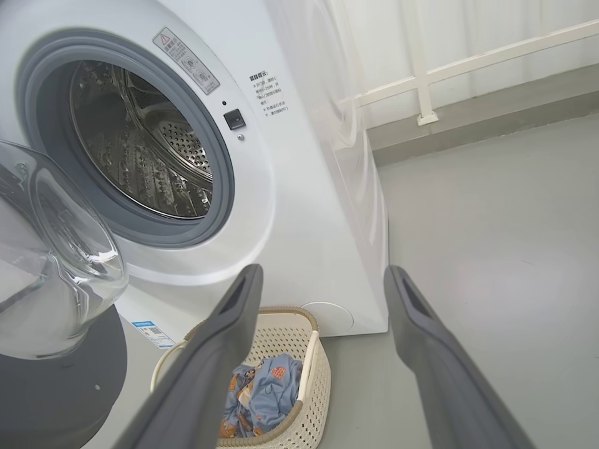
<question>Estimate how far from the lens the surface at (278, 258) is. Don't use digits.</question>
<answer>twenty inches</answer>
<question>Could you tell me how far apart the basket at (315, 348) and the surface at (397, 241) really are? Don't use digits.</question>
<answer>eighteen inches</answer>
<question>How distant is the clothes at (261, 392) from the surface at (278, 258)? Don't use digits.</question>
<answer>eight inches</answer>
<question>What's the extra depth of the surface at (397, 241) beyond the clothes at (261, 392)? Don't use digits.</question>
<answer>fourteen inches</answer>
<question>What's the additional depth of the surface at (367, 302) compared with the basket at (315, 348)? Don't use digits.</question>
<answer>three inches</answer>
<question>Depth of the surface at (176, 167) minus depth of the surface at (237, 410)? Don't use digits.</question>
<answer>fourteen inches</answer>
<question>The surface at (232, 201) — depth? Don't use digits.</question>
<answer>nineteen inches</answer>
